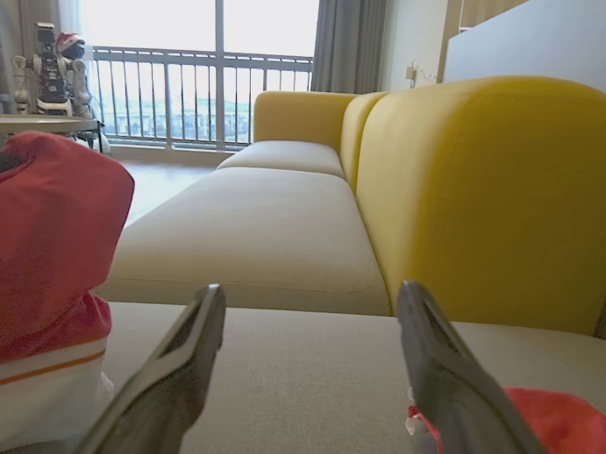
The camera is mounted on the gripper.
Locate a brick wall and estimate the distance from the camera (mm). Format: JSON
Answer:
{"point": null, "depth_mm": null}
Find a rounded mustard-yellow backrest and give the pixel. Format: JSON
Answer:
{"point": [495, 189]}
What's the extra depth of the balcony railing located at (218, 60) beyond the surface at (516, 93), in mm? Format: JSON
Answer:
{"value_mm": 3473}
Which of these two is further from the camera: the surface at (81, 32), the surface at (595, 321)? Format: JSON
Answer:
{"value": "surface at (81, 32)"}
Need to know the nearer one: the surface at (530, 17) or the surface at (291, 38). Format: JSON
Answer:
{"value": "surface at (530, 17)"}
